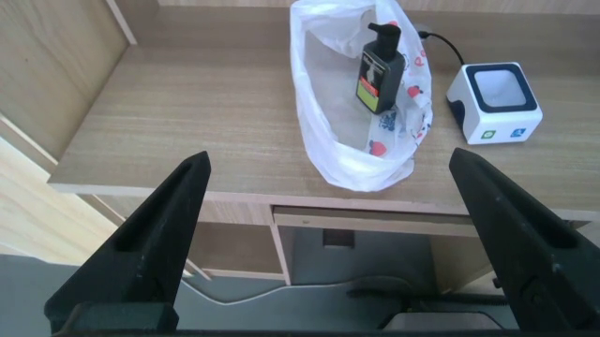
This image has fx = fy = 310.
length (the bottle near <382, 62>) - 13 cm
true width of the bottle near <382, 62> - 6 cm
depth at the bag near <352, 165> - 35 cm
